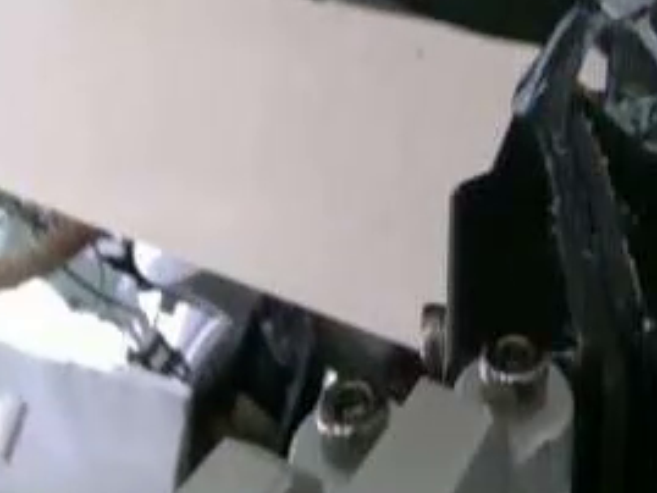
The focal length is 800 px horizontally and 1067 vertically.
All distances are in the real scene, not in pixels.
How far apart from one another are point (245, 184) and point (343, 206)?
0.246 feet

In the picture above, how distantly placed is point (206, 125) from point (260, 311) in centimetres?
51.1

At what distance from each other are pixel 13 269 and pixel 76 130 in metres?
0.60

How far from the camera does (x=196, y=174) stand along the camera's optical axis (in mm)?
627

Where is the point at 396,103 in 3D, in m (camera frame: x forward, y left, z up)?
(0.525, -0.046, 0.071)

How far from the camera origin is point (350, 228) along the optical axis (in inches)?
24.89

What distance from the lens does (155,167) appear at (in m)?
0.63

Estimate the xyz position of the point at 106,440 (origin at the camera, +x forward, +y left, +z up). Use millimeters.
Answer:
(1273, 321, -212)

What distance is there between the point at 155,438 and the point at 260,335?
294 millimetres

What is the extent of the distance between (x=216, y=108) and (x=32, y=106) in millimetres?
141

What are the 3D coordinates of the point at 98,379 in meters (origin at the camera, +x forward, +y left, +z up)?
(1.314, 0.344, -0.149)

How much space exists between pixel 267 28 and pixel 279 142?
88 mm

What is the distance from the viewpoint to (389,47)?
491 mm

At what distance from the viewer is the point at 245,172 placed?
0.61 metres

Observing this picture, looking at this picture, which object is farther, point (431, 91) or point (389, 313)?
point (389, 313)

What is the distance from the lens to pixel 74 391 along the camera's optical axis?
1289mm

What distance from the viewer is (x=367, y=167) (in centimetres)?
57.7

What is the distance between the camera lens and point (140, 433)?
128.6 centimetres

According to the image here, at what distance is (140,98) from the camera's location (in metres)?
0.58
